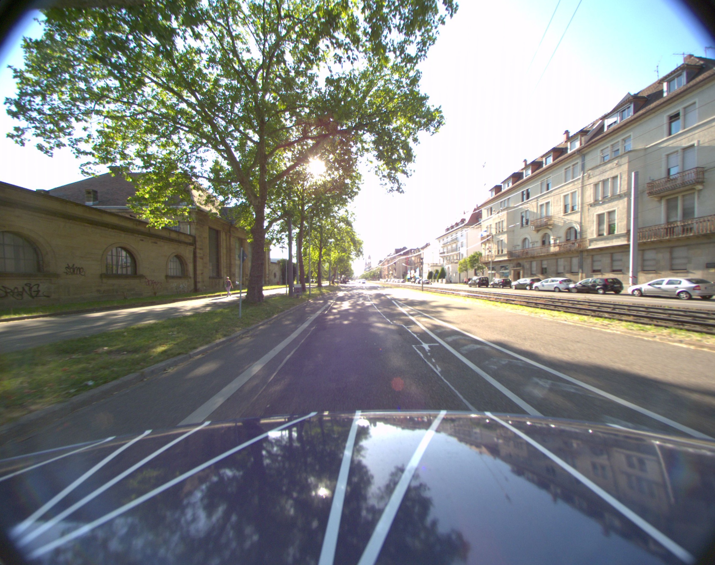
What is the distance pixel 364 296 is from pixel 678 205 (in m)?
26.1

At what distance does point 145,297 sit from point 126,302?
11.2 ft

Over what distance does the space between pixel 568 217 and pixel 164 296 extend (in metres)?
42.3

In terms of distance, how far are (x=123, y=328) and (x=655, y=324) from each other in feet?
58.5

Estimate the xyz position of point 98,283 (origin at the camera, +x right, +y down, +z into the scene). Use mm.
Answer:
(-15125, -94, 14581)

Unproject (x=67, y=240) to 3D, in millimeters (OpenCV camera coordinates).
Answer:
(-15135, -2343, 13067)

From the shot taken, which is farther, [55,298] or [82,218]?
[82,218]

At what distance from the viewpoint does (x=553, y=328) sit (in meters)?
7.49

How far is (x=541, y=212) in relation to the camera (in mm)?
34268

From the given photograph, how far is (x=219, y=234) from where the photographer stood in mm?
28152

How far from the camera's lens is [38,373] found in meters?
4.53

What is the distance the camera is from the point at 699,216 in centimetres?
1869

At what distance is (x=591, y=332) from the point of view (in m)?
6.89

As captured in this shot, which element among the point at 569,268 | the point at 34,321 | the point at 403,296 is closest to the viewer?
the point at 34,321

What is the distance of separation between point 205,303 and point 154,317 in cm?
645

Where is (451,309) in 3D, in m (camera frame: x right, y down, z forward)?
(4.66, 1.21, 12.70)

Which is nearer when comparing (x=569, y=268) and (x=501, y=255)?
(x=569, y=268)

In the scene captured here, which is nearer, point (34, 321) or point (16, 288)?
point (34, 321)

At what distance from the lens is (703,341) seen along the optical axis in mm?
5667

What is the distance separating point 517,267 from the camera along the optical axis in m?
38.8

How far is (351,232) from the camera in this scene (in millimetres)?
44997

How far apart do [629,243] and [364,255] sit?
55840mm

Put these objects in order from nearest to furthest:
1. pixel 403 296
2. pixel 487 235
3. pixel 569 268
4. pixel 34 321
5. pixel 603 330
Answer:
pixel 603 330 < pixel 34 321 < pixel 403 296 < pixel 569 268 < pixel 487 235
